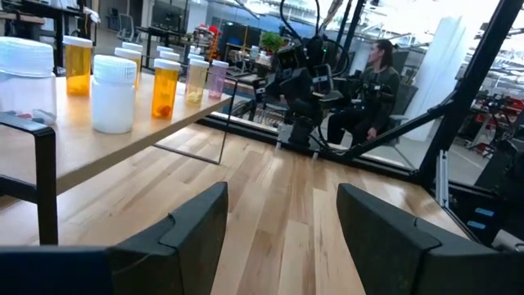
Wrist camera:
Loading items starting from the right side of the image, is the bottle seen at <113, 69> loaded before or after the white cap seen at <26, 54>? before
Suppose a fan blew on the white cap seen at <26, 54> from the side that faces away from the centre of the picture. Which way would it get pushed, left or right? right
